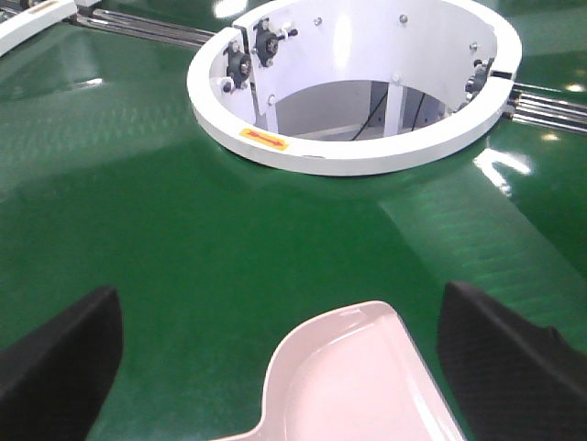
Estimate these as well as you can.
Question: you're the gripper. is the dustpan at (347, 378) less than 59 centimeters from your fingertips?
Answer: Yes.

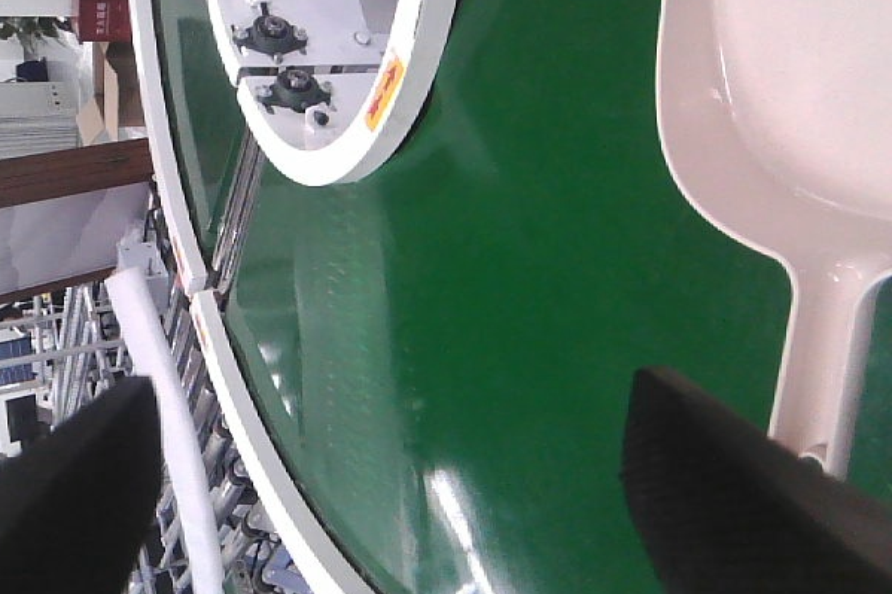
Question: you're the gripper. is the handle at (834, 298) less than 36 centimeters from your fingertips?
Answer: Yes.

